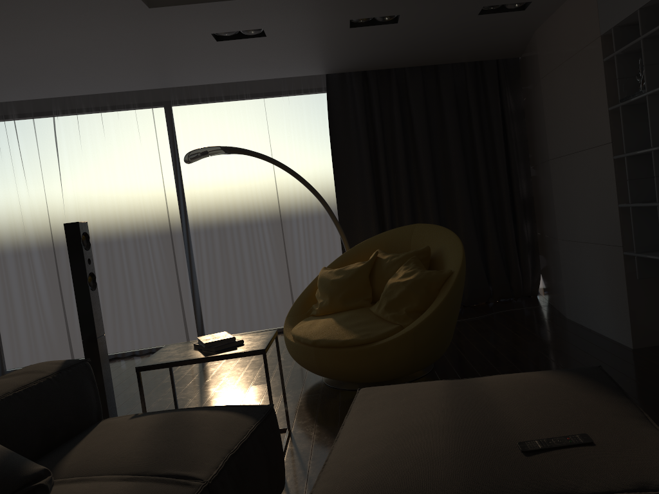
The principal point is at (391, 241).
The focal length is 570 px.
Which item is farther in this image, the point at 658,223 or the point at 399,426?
the point at 658,223

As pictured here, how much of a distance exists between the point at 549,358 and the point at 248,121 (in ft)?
12.4

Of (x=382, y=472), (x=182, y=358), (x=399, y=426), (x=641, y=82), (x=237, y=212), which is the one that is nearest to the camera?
(x=382, y=472)

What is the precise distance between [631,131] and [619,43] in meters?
0.55

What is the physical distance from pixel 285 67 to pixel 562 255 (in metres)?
2.94

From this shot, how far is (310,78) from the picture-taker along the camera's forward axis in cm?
591

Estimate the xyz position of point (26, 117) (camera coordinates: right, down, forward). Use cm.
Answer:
(-350, -119, 542)

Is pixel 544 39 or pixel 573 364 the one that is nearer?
pixel 573 364

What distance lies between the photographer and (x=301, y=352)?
3.79m

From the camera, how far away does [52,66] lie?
13.8ft

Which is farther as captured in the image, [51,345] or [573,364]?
[51,345]

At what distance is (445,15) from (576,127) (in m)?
1.28

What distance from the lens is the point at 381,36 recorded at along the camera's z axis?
4.45 metres

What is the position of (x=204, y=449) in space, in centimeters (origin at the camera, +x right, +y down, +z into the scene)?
(-64, 71, 193)

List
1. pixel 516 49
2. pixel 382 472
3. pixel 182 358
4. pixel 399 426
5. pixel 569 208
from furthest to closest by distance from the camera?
pixel 516 49 → pixel 569 208 → pixel 182 358 → pixel 399 426 → pixel 382 472

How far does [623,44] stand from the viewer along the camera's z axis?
11.6ft

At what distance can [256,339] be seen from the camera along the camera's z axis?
2.91m

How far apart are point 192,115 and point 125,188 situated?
980 millimetres

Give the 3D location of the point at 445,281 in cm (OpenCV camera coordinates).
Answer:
(34, 26, 366)

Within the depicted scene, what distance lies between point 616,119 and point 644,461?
277 cm

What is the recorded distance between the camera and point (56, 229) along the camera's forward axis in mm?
5503

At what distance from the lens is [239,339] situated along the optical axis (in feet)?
9.30

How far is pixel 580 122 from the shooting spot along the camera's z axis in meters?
4.18
